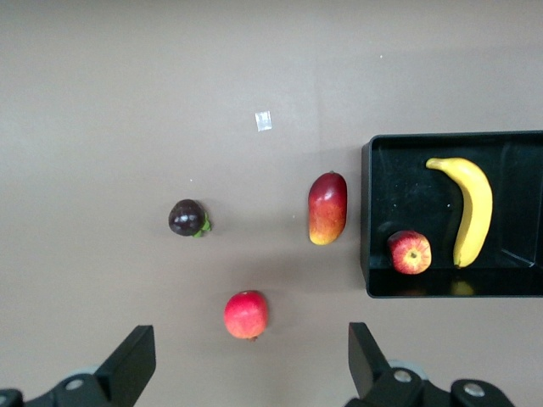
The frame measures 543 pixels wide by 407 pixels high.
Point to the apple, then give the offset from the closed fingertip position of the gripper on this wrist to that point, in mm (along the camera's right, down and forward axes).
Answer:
[409, 252], offset (221, 8, 347)

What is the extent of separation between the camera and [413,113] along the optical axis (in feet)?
1.751

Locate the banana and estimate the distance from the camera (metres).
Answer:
(472,209), 0.520 metres

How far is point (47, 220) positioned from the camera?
60.7 centimetres

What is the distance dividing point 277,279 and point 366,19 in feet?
1.501

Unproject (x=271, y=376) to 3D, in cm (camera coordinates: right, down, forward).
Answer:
(-0.6, 32.8, 63.6)

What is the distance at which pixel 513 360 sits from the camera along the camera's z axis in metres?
0.598

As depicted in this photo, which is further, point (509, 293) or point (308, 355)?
point (308, 355)

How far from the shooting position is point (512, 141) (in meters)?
0.529

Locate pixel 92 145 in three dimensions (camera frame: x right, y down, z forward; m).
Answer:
(-0.319, -0.109, 0.576)

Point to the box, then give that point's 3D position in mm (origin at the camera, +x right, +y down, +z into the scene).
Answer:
(398,181), at (210, -43, 556)

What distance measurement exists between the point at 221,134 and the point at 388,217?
0.319 meters

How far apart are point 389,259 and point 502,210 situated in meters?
0.208

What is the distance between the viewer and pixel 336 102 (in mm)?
537

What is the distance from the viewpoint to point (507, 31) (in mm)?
502

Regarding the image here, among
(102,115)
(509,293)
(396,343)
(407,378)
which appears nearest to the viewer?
(407,378)

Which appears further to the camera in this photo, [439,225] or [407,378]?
[439,225]

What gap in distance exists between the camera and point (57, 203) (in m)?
0.599

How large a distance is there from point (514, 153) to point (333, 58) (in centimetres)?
33.6

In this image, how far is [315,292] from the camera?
0.599 m
